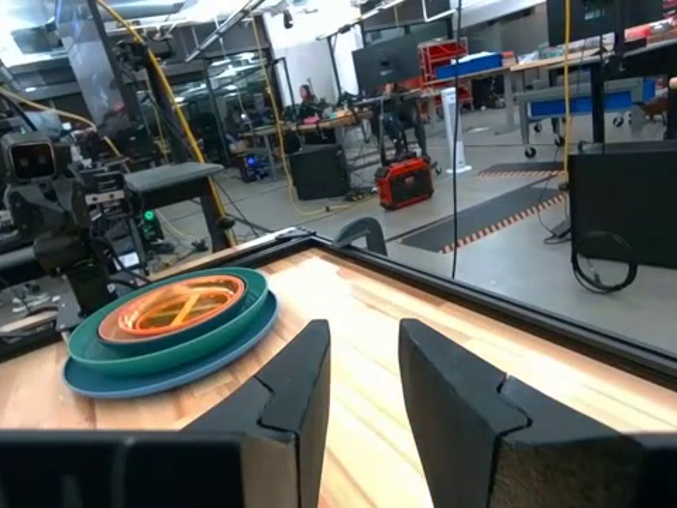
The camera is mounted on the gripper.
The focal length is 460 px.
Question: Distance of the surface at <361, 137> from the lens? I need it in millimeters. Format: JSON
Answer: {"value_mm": 5396}

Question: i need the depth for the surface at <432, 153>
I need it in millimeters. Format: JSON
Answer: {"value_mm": 5312}

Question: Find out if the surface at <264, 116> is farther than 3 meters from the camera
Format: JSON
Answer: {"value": true}

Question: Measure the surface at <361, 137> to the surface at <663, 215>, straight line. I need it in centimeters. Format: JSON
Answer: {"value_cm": 374.5}

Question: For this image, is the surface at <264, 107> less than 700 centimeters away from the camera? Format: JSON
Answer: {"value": true}

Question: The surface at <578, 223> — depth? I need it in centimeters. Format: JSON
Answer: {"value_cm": 229.2}

